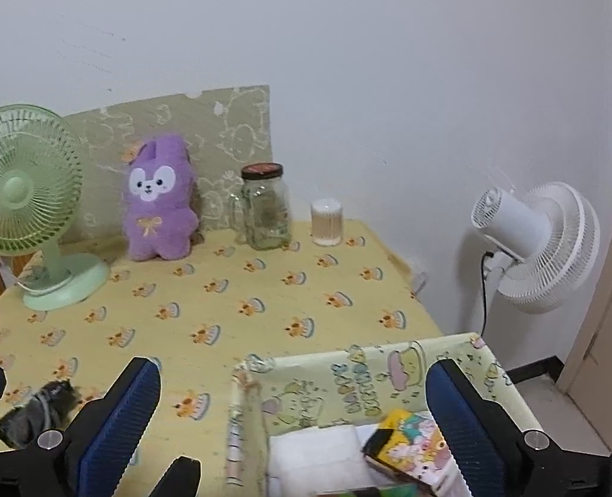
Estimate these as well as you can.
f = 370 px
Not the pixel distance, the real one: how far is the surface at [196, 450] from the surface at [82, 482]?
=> The distance is about 266 mm.
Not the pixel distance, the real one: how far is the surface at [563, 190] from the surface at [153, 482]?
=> The distance is about 835 mm.
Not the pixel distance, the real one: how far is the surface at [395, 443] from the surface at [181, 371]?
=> The distance is about 245 mm.
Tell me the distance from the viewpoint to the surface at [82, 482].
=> Somewhere near 57 mm.
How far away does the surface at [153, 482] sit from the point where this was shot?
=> It's about 248 mm away.
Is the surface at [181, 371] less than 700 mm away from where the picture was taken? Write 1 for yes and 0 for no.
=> 1
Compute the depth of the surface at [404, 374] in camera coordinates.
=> Roughly 270 mm from the viewpoint.
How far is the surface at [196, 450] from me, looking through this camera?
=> About 284 mm from the camera.
